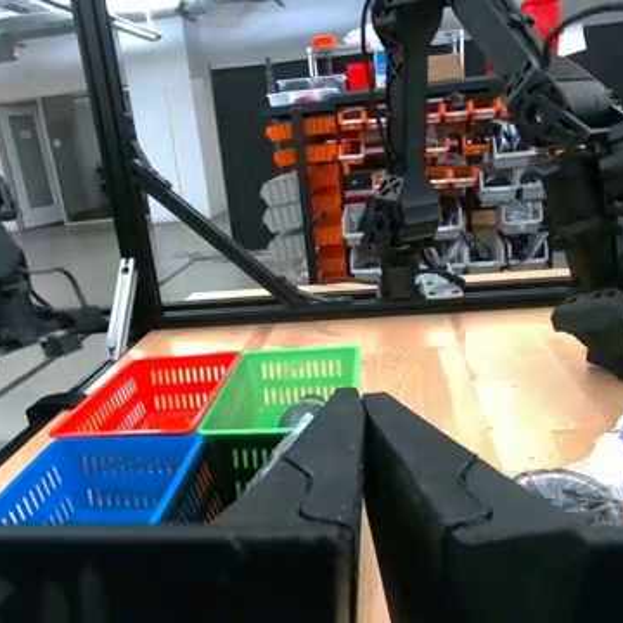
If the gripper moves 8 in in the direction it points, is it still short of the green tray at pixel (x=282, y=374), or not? yes
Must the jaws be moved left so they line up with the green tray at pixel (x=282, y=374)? yes
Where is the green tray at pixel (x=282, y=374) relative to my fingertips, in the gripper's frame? left 1.2 in, down 7.2 in and forward 14.7 in
